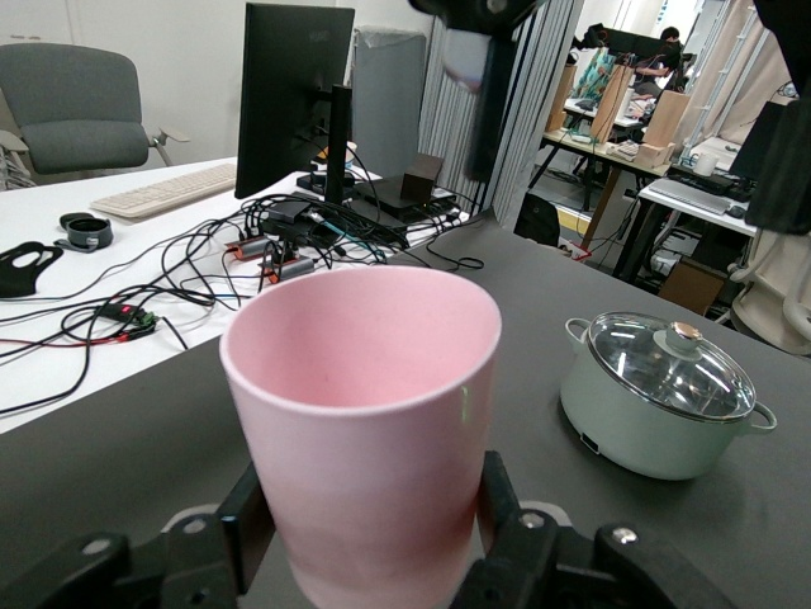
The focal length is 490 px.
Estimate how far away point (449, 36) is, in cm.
30.7
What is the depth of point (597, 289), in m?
1.17
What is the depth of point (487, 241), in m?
1.28
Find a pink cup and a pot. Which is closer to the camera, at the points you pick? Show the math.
Pink cup: pixel (359, 368), depth ≈ 16.2 cm
Pot: pixel (657, 400), depth ≈ 62.5 cm
Compare the depths: 16.2 < 62.5
Closer: pink cup
